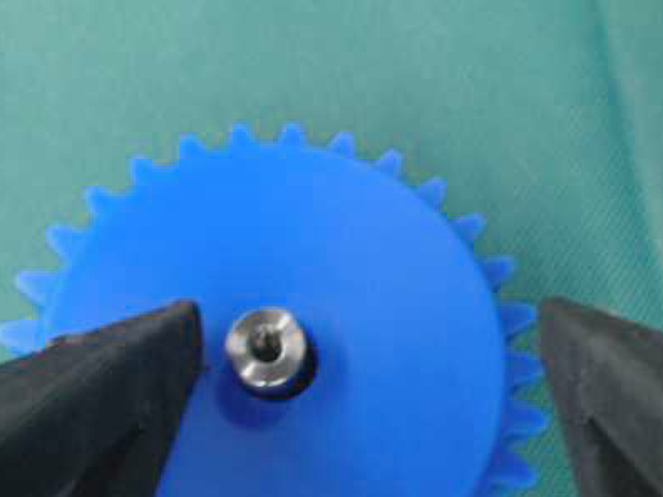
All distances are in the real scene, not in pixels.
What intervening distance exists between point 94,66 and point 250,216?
0.062 meters

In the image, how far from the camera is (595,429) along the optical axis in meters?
0.137

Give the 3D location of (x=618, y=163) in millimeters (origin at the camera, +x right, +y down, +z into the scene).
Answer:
(54, -16, 203)

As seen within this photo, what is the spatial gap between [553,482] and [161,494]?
0.241ft

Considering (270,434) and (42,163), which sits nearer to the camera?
(270,434)

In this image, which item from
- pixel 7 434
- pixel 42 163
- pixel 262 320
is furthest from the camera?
pixel 42 163

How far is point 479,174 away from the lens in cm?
20.1

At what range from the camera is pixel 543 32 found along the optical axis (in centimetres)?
20.9

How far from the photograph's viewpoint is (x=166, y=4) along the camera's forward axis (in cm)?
20.8

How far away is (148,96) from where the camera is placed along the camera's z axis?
0.203 metres

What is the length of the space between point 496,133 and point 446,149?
0.033 feet

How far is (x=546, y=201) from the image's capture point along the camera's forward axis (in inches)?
7.89

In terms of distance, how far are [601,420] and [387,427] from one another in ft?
0.108

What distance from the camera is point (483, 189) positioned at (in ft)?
0.658

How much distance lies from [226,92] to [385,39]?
0.032m

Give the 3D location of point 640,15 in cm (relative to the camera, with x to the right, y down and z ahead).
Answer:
(6.0, -4.5, 21.1)

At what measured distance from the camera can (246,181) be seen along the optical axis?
161 millimetres

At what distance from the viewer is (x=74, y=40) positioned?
0.205 metres

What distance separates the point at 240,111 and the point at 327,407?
0.071 meters

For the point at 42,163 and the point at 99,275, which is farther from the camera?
the point at 42,163

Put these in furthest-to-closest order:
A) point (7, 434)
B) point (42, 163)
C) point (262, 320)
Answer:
point (42, 163) → point (262, 320) → point (7, 434)

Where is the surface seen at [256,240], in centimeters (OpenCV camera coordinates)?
(-1.1, -0.1, 15.8)

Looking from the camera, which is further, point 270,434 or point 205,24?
point 205,24
